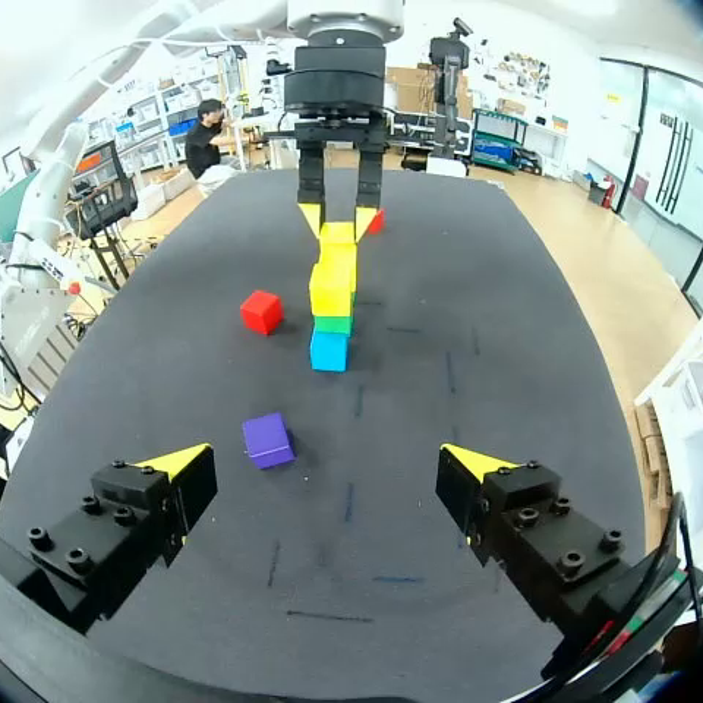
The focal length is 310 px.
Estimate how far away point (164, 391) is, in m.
0.28
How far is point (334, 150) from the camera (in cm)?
336.9
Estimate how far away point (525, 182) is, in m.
2.79
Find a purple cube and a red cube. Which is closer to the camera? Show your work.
Purple cube: at (264, 432), depth ≈ 21.2 cm
Red cube: at (261, 314), depth ≈ 29.7 cm
Depths: 21.2 < 29.7
Answer: purple cube
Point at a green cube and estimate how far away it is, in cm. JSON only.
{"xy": [339, 325], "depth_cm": 26.0}
